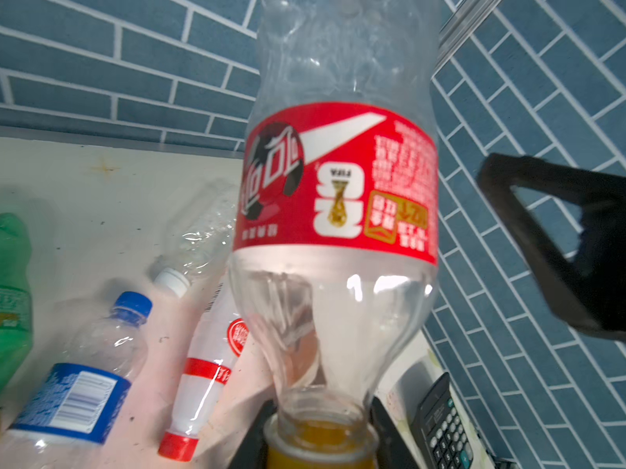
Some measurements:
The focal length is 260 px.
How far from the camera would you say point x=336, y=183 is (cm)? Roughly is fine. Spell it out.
Six centimetres.

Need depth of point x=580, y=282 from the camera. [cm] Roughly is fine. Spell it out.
Eleven centimetres.

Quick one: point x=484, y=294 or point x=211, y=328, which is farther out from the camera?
Point x=484, y=294.

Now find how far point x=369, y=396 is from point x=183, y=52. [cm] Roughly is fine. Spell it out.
Forty-one centimetres.

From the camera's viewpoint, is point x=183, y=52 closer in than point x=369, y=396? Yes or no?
No.

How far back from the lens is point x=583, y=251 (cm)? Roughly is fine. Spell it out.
Twelve centimetres.

